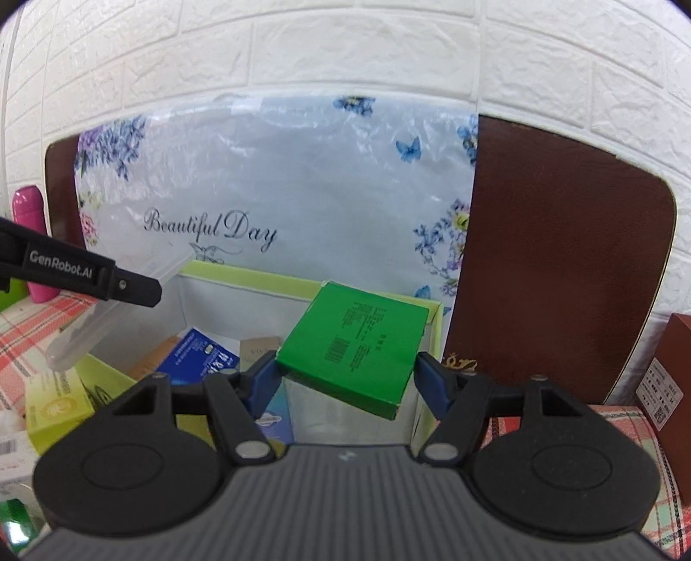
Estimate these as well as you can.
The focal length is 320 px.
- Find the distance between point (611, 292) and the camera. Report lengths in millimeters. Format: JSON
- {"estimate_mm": 213}
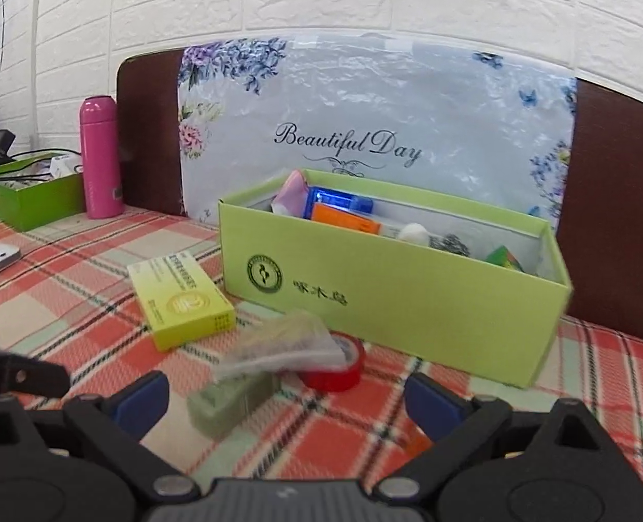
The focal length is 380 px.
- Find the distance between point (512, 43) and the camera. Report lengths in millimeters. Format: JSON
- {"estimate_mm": 319}
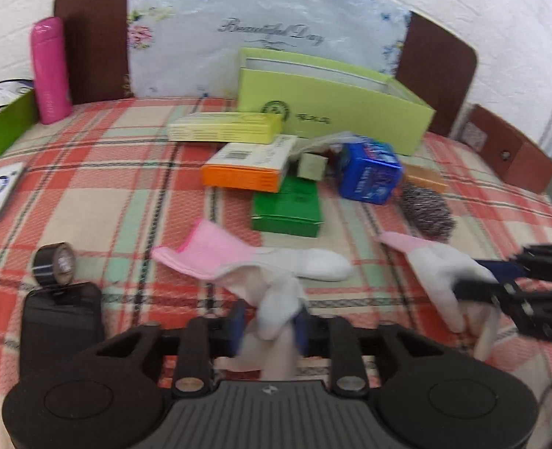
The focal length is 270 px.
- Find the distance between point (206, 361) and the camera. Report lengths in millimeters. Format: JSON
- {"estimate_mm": 69}
